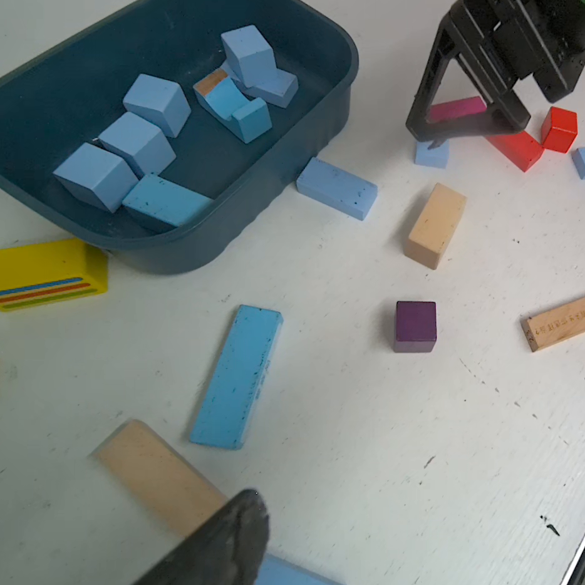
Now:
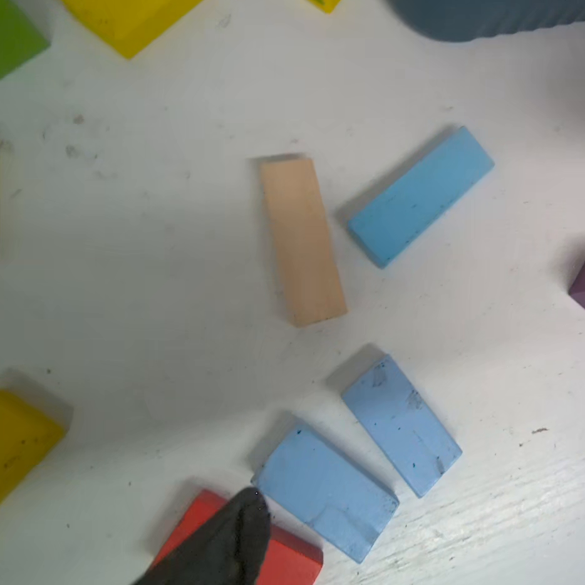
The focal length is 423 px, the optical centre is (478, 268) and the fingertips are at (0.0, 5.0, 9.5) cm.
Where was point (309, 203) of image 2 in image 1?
[152, 451]
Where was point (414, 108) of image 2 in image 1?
[198, 319]
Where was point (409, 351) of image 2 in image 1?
[295, 489]
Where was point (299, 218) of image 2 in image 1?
[151, 468]
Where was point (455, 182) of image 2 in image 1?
[257, 348]
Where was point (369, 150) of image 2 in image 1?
[182, 374]
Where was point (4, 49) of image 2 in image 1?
out of view
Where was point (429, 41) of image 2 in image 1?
[189, 273]
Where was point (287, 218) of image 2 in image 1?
[142, 475]
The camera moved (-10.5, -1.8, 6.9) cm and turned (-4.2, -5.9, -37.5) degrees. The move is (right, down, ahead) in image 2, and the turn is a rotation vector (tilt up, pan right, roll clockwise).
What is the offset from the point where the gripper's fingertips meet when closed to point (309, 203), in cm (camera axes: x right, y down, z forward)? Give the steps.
In image 1: (152, 451)
Lens distortion: small
Without the rotation = (152, 451) rotated by (4.2, 5.9, 37.5) degrees = (187, 204)
Shift in x = 187 - 309 = -122 px
Pixels from centre = 187 - 478 = -291 px
Depth = (focal length · move right - pixels from centre · move ahead) / shift = (423 · (-10.5) - (-291) · 6.9) / (-122) = (-4441.5 - (-2007.9)) / (-122) = -2433.6 / (-122) = 19.9 cm
Right of the camera ≈ -7.9 cm
Down from the camera ≈ -2.8 cm
From the fingertips = (right, down, depth) - fingertips = (-7.9, -2.8, 19.9) - (0.0, 5.0, 9.5) = (-7.9, -7.8, 10.4) cm
Between the fingers? no
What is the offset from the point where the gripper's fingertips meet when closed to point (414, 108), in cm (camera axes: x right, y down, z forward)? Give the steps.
In image 1: (198, 319)
Lens distortion: small
Without the rotation = (198, 319) rotated by (4.2, 5.9, 37.5) degrees = (287, 130)
Shift in x = 287 - 414 = -127 px
Pixels from centre = 287 - 478 = -191 px
Depth = (focal length · move right - pixels from centre · move ahead) / shift = (423 · (-10.5) - (-191) · 6.9) / (-127) = (-4441.5 - (-1317.9)) / (-127) = -3123.6 / (-127) = 24.6 cm
Right of the camera ≈ -3.7 cm
Down from the camera ≈ -8.7 cm
From the fingertips = (right, down, depth) - fingertips = (-3.7, -8.7, 24.6) - (0.0, 5.0, 9.5) = (-3.7, -13.7, 15.1) cm
Between the fingers? no
